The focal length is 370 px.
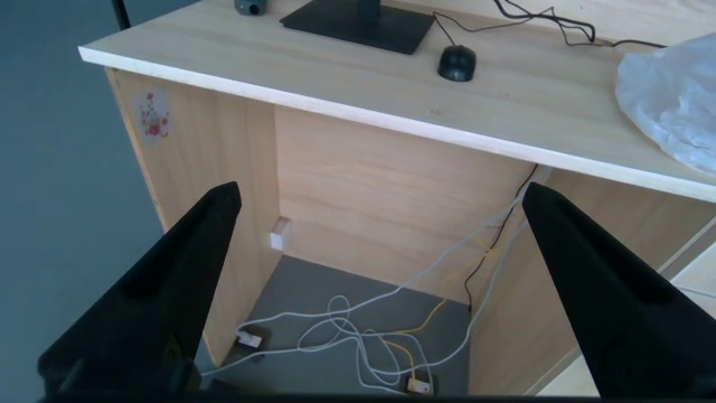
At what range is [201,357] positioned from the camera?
43.72 inches

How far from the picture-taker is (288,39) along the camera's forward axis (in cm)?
53.1

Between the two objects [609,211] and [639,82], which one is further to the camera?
[609,211]

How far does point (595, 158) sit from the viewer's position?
37.8 cm

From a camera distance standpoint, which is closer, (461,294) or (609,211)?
(609,211)

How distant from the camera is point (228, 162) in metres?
0.818

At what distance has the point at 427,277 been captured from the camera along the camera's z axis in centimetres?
128.2

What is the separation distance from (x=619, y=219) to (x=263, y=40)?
2.023 feet

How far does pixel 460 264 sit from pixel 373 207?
349 millimetres

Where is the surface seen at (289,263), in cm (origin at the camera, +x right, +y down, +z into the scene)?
(-26.2, 19.6, 137.2)

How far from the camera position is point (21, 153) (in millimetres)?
1620

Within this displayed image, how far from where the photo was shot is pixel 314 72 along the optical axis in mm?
456

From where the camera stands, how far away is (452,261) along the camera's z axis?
1.201 meters

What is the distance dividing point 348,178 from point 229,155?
37.0cm

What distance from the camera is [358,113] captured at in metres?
0.400

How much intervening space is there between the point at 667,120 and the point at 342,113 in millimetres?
369

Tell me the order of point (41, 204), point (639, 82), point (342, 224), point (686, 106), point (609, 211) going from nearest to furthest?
point (686, 106)
point (639, 82)
point (609, 211)
point (342, 224)
point (41, 204)

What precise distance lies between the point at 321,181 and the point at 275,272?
437mm

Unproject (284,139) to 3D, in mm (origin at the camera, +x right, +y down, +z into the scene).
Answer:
(-210, -200, 1029)

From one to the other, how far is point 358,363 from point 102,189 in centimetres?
135.1

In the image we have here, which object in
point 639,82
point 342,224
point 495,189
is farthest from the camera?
point 342,224

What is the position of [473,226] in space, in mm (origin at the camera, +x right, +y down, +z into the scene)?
(336, 46, 1089)

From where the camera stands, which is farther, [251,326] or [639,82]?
[251,326]
